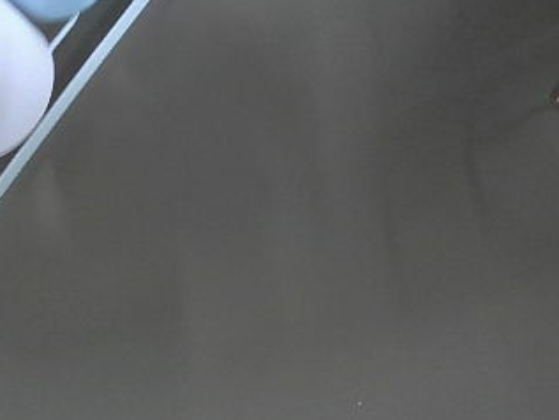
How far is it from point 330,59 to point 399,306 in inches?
5.26

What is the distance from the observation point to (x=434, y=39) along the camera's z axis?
438mm

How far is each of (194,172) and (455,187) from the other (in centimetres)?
13.5

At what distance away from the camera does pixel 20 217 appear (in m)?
0.439

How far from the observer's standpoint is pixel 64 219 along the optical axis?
0.438 m

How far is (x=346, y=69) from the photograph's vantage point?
43.8 cm

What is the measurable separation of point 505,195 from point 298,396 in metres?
0.145

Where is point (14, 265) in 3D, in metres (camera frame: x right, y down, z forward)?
(-0.144, 0.031, 0.436)

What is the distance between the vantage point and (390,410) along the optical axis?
416 millimetres

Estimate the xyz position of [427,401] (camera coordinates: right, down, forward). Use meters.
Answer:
(0.072, 0.094, 0.416)

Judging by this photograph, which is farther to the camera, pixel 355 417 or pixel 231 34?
pixel 231 34

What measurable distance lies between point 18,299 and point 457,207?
0.236 meters

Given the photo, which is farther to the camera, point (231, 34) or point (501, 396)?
point (231, 34)

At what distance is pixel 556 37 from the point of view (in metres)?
0.434

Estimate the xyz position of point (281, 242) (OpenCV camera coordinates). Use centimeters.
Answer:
(0.1, 1.7, 43.0)

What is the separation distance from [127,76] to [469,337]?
0.225 metres

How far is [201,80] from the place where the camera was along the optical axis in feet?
1.451

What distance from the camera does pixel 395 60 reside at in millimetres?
437

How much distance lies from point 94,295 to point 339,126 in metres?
0.158

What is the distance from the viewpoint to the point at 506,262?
422 millimetres
